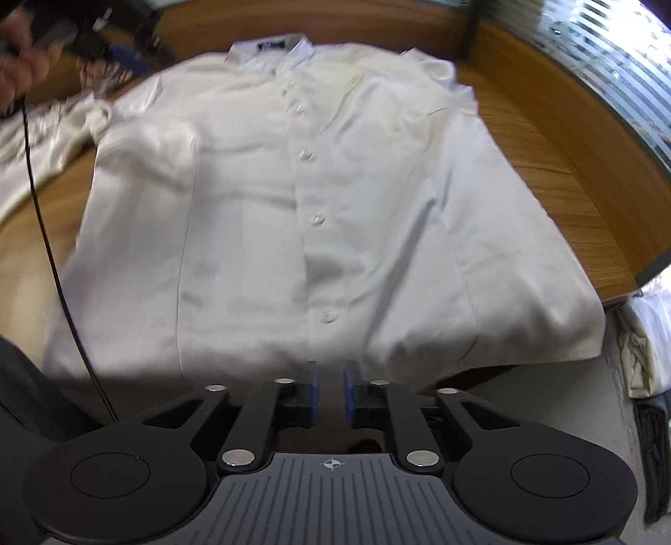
(1) How far off is the point at 364,396 from whoever took this picture? Give it in millimeters.
Solution: Approx. 97 mm.
(2) Depth estimate for the point at 268,173, please. Give it in millimeters.
Solution: Approx. 295 mm.
(3) Estimate the real-world distance between the point at 524,128 and the point at 268,173. Give it in millimeters.
Solution: Approx. 430 mm.
